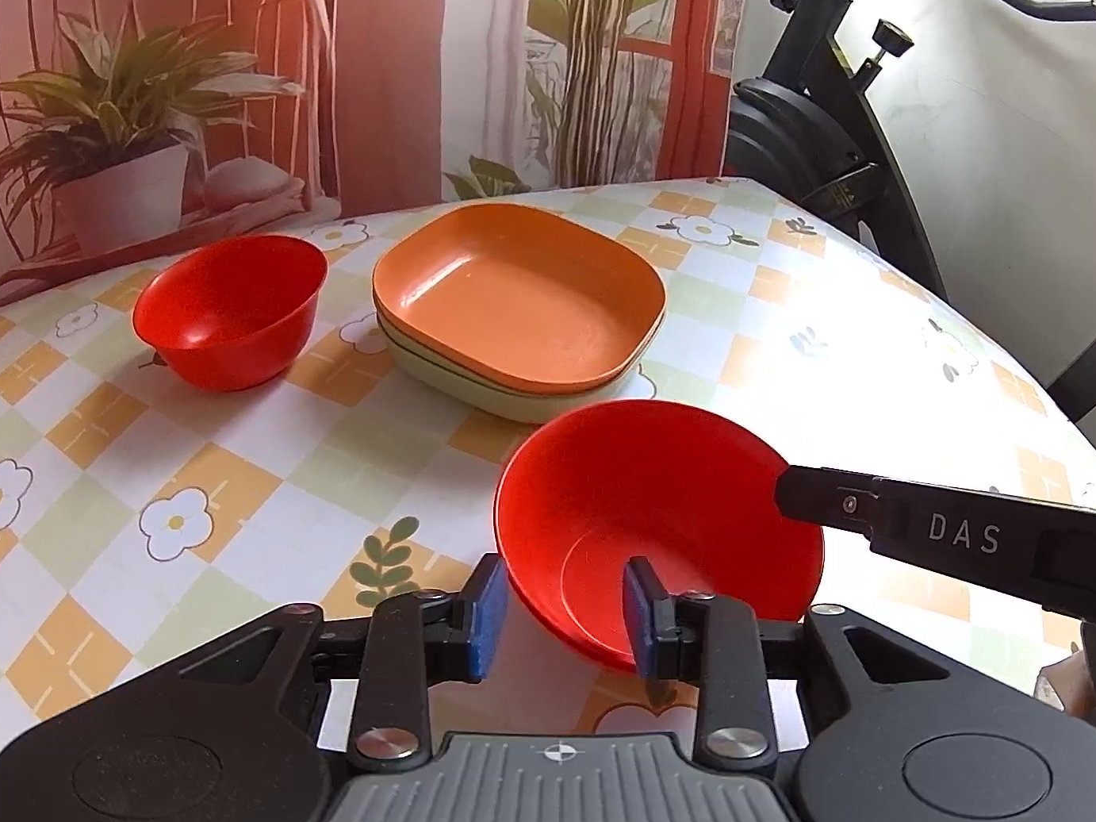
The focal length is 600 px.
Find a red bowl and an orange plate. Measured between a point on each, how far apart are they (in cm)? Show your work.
Red bowl: at (226, 315), depth ≈ 33.4 cm
Orange plate: at (526, 297), depth ≈ 35.3 cm
Offset in the image plane ≈ 19.4 cm
Depth offset = 35.3 - 33.4 = 1.9 cm
Straight-line distance = √(offset in the image plane² + depth offset²) = √(19.4² + 1.9²) = 19.5 cm
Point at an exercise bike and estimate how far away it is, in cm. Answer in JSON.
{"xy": [803, 132], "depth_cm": 72.0}
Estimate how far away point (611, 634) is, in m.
0.20
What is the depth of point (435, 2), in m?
0.46
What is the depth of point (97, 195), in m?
0.40
